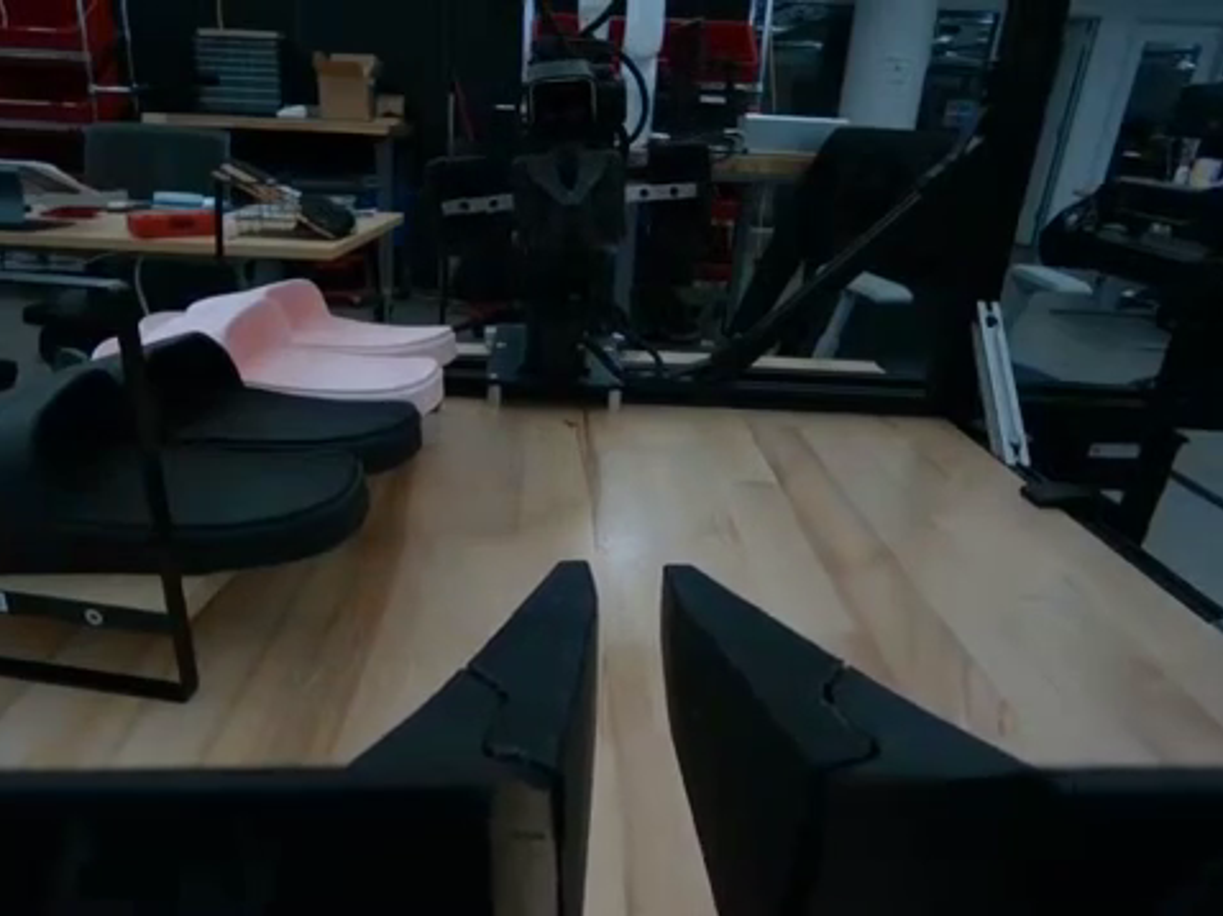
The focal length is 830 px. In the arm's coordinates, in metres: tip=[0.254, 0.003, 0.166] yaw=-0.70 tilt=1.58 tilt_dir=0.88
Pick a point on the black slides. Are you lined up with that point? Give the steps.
Black slides: at (88, 474)
Going straight down, the gripper lands: below the picture
Offset right in the picture ≈ -0.220 m
Offset up in the picture ≈ 0.254 m
Picture right, in the arm's axes = (cos(yaw), sin(yaw)) = (cos(-0.70), sin(-0.70)) = (0.765, -0.644)
Picture up, in the arm's axes = (-sin(yaw), cos(yaw)) = (0.644, 0.765)
Move = offset right · picture right + offset up · picture up = -0.220 · (0.765, -0.644) + 0.254 · (0.644, 0.765) = (-0.005, 0.336) m
New position = tip + move = (0.254, 0.003) + (-0.005, 0.336) = (0.249, 0.339) m
Length of the move = √((-0.005)² + 0.336²) = 0.336 m
Lined up (within 0.02 m)? 0.336 ≥ 0.02, so no
